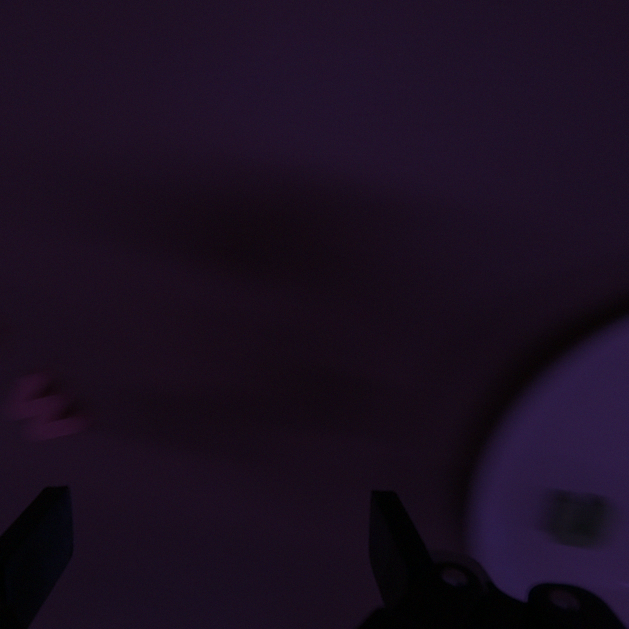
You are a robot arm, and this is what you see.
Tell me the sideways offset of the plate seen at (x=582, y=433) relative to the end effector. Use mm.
149 millimetres right

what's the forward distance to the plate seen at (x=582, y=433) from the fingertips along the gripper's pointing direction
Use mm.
about 49 millimetres

